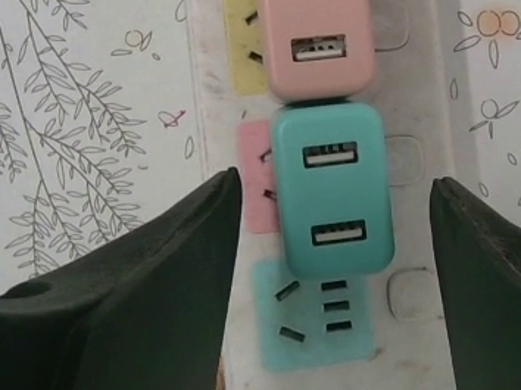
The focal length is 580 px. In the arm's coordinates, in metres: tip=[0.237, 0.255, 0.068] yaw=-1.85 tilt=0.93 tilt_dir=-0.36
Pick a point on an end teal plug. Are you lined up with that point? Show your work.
End teal plug: pixel (334, 190)
Spot straight below the gripper: (334, 188)
Offset right in the image ≈ -0.001 m
Offset up in the image ≈ 0.001 m
Image right, in the arm's axes = (cos(yaw), sin(yaw)) = (cos(-1.85), sin(-1.85)) = (-0.276, -0.961)
Image up, in the arm's axes = (-sin(yaw), cos(yaw)) = (0.961, -0.276)
Move = offset right · image right + offset up · image up = -0.001 · (-0.276, -0.961) + 0.001 · (0.961, -0.276) = (0.001, 0.001) m
Target = tip + move = (0.237, 0.255) + (0.001, 0.001) = (0.238, 0.256) m
Distance to move = √(0.001² + 0.001²) = 0.001 m
Lined up (within 0.02 m)? 0.001 < 0.02, so yes
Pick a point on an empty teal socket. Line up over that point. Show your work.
Empty teal socket: pixel (317, 315)
Spot straight below the gripper: (334, 188)
Offset right in the image ≈ -0.002 m
Offset up in the image ≈ -0.041 m
Image right, in the arm's axes = (cos(yaw), sin(yaw)) = (cos(-1.85), sin(-1.85)) = (-0.276, -0.961)
Image up, in the arm's axes = (-sin(yaw), cos(yaw)) = (0.961, -0.276)
Move = offset right · image right + offset up · image up = -0.002 · (-0.276, -0.961) + (-0.041) · (0.961, -0.276) = (-0.039, 0.013) m
Target = tip + move = (0.237, 0.255) + (-0.039, 0.013) = (0.198, 0.268) m
Distance to move = √((-0.039)² + 0.013²) = 0.041 m
Lined up already (within 0.02 m)? 0.041 ≥ 0.02, so no
